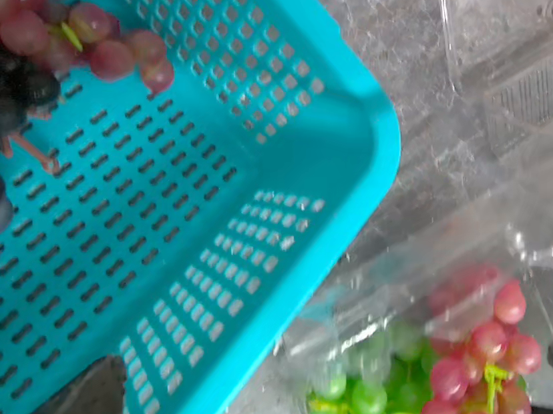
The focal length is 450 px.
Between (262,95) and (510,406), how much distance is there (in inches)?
7.82

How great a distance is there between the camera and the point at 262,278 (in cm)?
19.3

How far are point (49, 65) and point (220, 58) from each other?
0.080 metres

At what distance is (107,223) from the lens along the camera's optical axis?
26.2cm

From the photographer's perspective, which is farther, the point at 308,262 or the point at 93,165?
the point at 93,165

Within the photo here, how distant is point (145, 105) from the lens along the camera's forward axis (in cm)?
26.8

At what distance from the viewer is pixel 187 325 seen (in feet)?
0.693

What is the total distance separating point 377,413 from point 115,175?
0.183 m

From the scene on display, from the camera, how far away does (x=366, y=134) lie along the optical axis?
19.8 centimetres

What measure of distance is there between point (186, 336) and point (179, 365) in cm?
1.5

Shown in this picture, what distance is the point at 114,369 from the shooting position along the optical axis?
0.104 metres

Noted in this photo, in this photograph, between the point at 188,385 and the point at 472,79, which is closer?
the point at 188,385

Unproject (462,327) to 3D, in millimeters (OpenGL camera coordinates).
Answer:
(103, -61, -244)

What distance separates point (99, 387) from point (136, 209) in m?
0.173

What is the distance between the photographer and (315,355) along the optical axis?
0.267 m

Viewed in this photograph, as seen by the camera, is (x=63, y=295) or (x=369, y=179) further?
(x=63, y=295)

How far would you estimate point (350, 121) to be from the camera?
0.204m

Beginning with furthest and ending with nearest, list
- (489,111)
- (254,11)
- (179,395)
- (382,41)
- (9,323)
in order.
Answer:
(489,111) → (382,41) → (9,323) → (254,11) → (179,395)

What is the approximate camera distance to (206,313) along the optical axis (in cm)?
20.7

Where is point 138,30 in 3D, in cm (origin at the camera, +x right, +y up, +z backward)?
(-7.2, 9.0, -24.3)

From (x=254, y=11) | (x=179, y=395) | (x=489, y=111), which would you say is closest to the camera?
(x=179, y=395)

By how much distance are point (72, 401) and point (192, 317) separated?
0.122 metres

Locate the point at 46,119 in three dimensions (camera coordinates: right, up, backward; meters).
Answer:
(-0.113, 0.044, -0.243)
